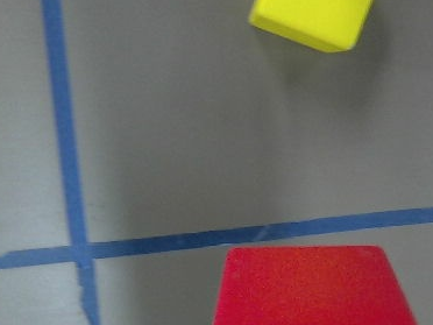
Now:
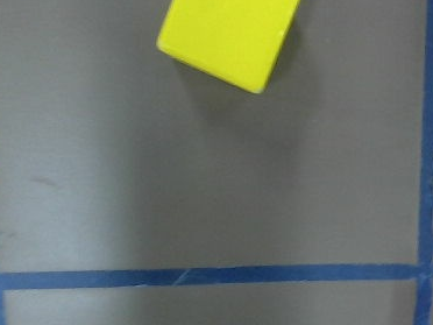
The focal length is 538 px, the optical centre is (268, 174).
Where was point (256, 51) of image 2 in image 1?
moved
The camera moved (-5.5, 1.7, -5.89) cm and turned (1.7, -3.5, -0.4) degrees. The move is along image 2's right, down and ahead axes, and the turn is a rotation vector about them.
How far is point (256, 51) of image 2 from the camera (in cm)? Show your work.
Same point in image 1: it moved, so can't triangulate
Estimated depth: about 26.0 cm
